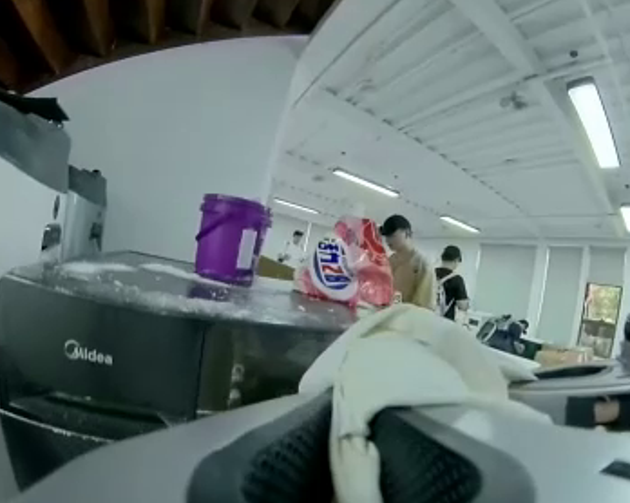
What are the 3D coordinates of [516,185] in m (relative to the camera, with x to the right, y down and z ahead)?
(2.731, -0.922, 3.079)

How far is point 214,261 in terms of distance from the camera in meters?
0.555

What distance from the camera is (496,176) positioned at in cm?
304.2

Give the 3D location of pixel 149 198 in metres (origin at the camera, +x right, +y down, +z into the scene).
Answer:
(-0.905, -0.289, 1.376)

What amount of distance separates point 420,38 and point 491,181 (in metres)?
2.492

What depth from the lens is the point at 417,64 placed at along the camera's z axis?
176.6 cm

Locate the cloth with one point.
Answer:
[391,366]

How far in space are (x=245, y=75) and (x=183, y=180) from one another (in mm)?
766

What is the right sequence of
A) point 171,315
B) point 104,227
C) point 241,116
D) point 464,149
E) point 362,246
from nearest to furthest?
1. point 171,315
2. point 362,246
3. point 104,227
4. point 241,116
5. point 464,149

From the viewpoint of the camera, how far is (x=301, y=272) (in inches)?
23.56

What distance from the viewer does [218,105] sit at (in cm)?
148.9

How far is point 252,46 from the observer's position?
4.966 feet

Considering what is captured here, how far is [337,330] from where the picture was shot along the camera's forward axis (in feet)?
0.958

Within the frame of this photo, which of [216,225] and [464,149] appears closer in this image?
[216,225]

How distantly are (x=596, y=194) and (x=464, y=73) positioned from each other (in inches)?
100.35

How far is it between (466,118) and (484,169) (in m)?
1.090

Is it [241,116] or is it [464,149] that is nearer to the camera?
[241,116]

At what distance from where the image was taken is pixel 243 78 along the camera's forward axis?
153.2 cm
